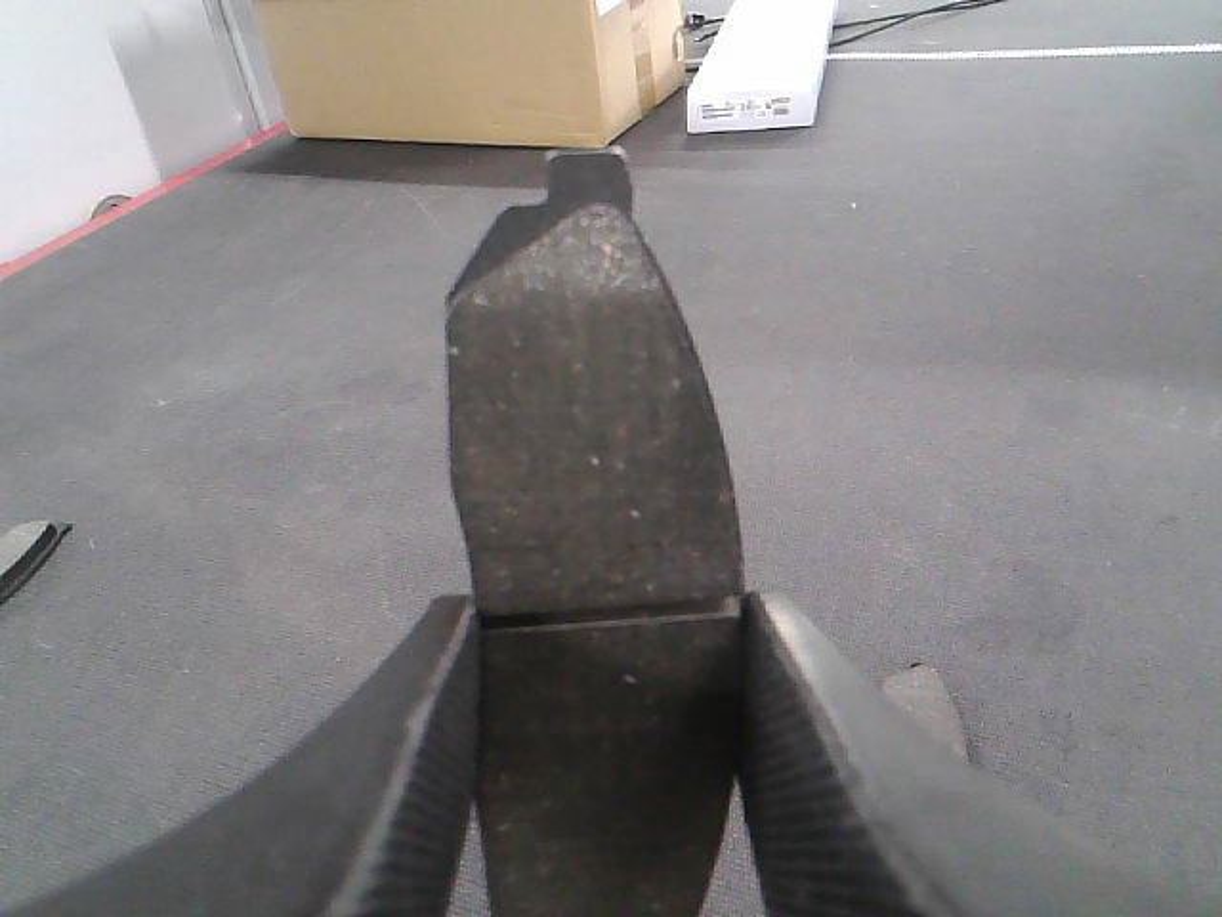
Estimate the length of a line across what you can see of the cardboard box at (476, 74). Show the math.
Physical size: about 51.2 cm
Edges: (273, 74), (684, 74)
Size in the image = 684 - 273 = 411 px
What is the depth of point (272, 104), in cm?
133.8
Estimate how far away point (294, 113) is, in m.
1.206
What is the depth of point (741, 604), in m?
0.120
